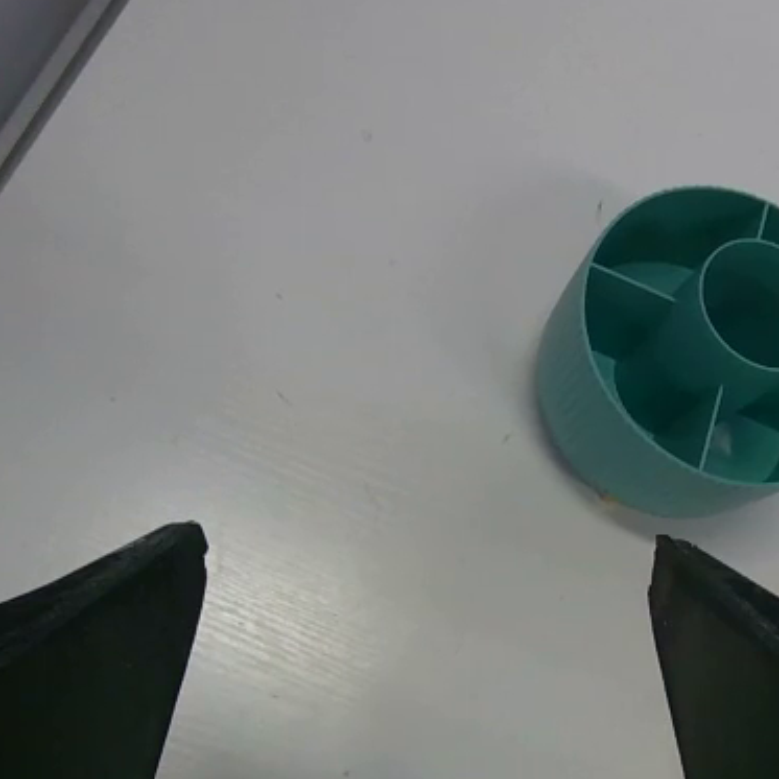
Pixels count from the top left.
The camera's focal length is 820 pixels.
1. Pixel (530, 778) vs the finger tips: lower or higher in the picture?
lower
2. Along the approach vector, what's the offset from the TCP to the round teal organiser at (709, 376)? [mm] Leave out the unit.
177
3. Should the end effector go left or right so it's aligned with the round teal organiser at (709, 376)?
right
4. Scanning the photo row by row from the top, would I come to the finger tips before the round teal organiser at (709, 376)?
no
